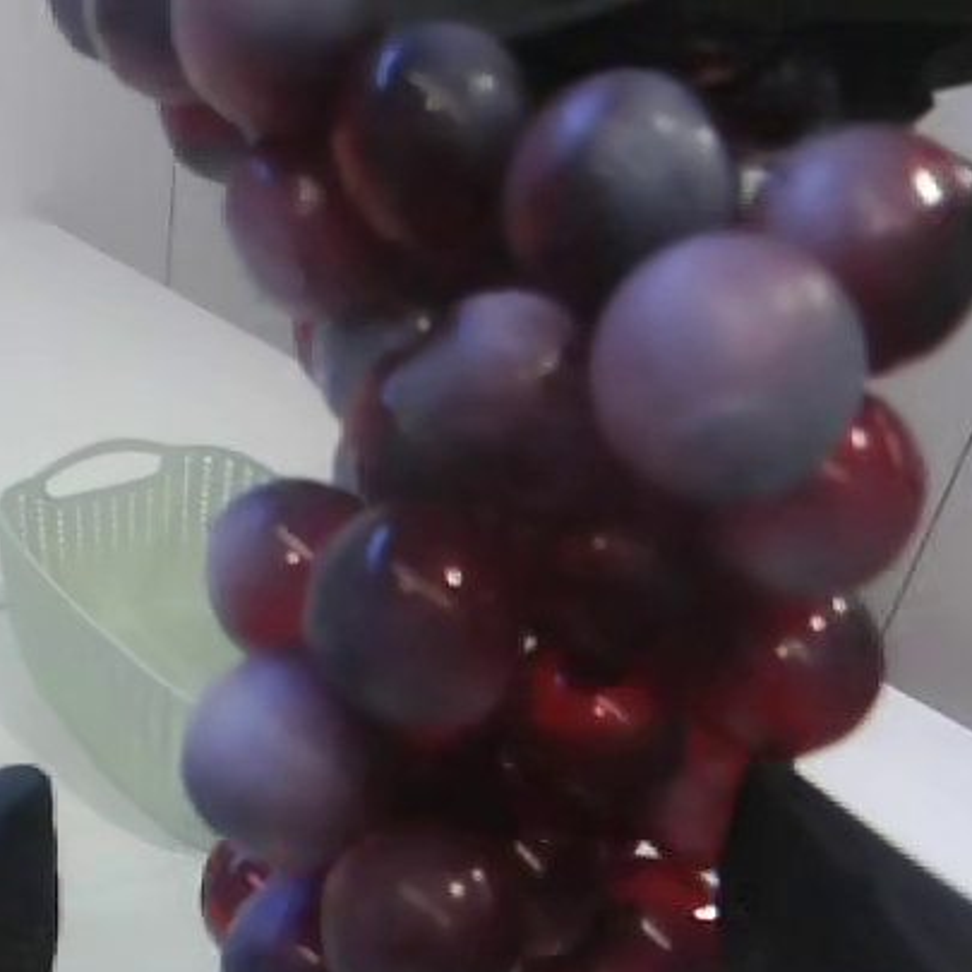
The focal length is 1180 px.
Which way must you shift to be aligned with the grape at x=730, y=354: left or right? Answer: right
